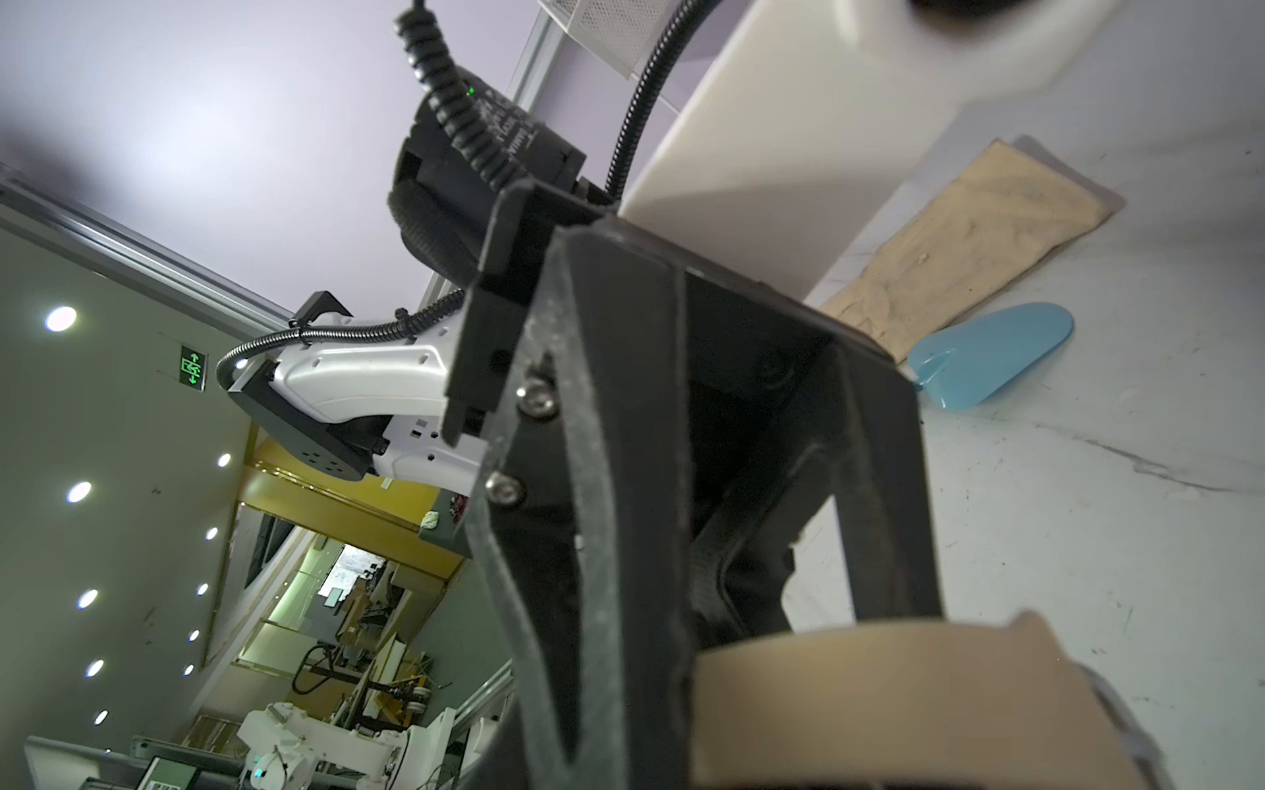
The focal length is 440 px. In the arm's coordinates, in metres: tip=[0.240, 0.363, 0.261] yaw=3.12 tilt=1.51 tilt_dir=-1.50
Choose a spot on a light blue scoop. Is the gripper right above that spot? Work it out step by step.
Light blue scoop: at (964, 360)
Where the gripper would land: (627, 638)
Error right in the picture ≈ 0.088 m
Error up in the picture ≈ 0.216 m
Picture right, in the arm's axes = (cos(yaw), sin(yaw)) = (cos(3.12), sin(3.12)) = (-1.000, 0.022)
Picture up, in the arm's axes = (-sin(yaw), cos(yaw)) = (-0.022, -1.000)
Move = error right × picture right + error up × picture up = 0.088 × (-1.000, 0.022) + 0.216 × (-0.022, -1.000) = (-0.093, -0.214) m
Goal = tip + move = (0.240, 0.363) + (-0.093, -0.214) = (0.147, 0.149) m
Length of the move = √((-0.093)² + (-0.214)²) = 0.233 m
Lined up (within 0.02 m)? 0.233 ≥ 0.02, so no
